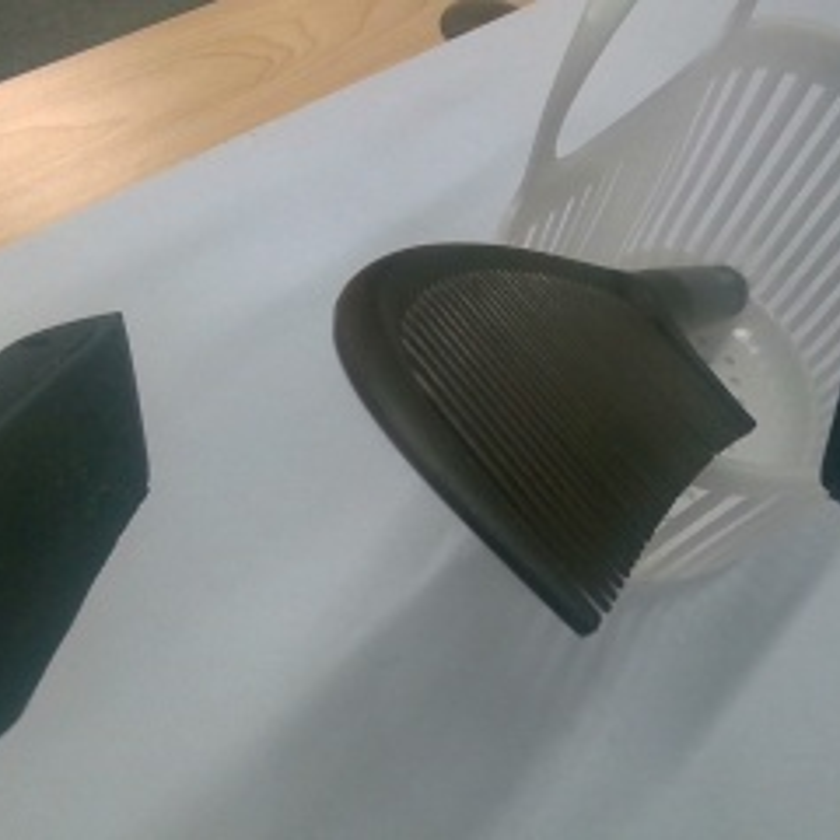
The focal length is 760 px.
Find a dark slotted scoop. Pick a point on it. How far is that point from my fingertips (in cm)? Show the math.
Where the fingertips would meet: at (471, 387), depth ≈ 10.8 cm
Dark slotted scoop: at (537, 421), depth ≈ 9.3 cm
Ahead = object depth - fingertip depth = 9.3 - 10.8 = -1.5 cm
Right of the fingertips ≈ 0.7 cm
Down from the fingertips ≈ 0.5 cm
Straight-line distance = √(ahead² + right² + down²) = √((-1.5)² + 0.7² + 0.5²) = 1.7 cm
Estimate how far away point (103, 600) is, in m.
0.197
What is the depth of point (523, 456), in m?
0.085
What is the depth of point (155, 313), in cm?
24.1
